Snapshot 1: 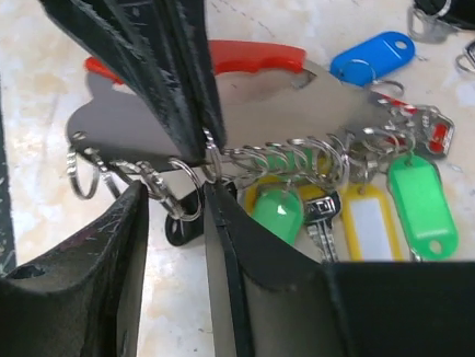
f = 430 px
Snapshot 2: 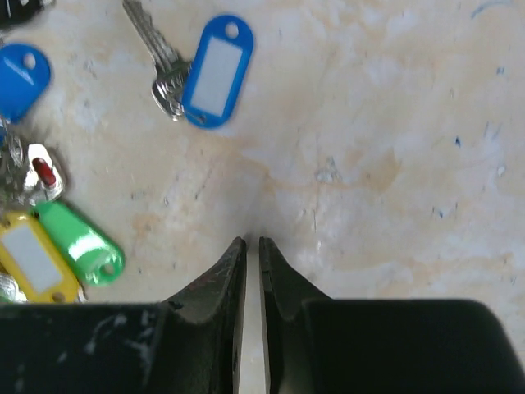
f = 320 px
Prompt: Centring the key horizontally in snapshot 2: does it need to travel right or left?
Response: right

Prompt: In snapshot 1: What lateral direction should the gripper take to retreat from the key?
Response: left

